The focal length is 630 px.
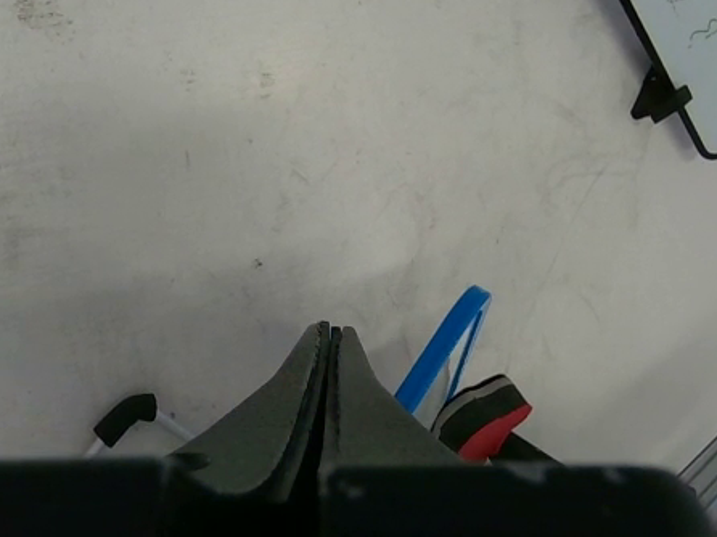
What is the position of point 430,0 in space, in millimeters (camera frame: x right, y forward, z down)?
(38, 336, -143)

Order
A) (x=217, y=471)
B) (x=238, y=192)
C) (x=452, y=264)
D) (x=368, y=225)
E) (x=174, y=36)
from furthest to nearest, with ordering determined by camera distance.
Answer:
(x=452, y=264) > (x=368, y=225) > (x=238, y=192) > (x=174, y=36) > (x=217, y=471)

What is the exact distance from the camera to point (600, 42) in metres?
0.437

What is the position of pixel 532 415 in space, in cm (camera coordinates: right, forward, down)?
(12.1, 43.7, 10.2)

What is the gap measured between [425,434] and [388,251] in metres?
0.255

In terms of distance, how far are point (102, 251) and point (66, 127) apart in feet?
0.158

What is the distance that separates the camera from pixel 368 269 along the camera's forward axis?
1.085ft

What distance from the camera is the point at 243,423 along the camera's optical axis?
3.47 inches

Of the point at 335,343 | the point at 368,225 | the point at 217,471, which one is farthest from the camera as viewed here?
the point at 368,225

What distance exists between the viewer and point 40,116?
227 mm

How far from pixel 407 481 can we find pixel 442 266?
33.5 cm

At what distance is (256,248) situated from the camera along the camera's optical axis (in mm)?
288

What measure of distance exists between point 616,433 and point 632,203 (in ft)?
0.609

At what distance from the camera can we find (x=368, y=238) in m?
0.328

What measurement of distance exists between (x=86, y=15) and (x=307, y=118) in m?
0.104

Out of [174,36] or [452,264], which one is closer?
[174,36]

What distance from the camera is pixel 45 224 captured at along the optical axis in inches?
9.12

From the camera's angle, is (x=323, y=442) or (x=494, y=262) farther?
(x=494, y=262)

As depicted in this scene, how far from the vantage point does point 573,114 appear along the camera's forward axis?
0.427 metres

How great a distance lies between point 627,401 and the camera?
51.6 cm

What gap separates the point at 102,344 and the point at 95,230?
45mm

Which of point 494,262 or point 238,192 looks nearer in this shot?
point 238,192

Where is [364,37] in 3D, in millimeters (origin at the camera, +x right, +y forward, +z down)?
(3, 312, -114)
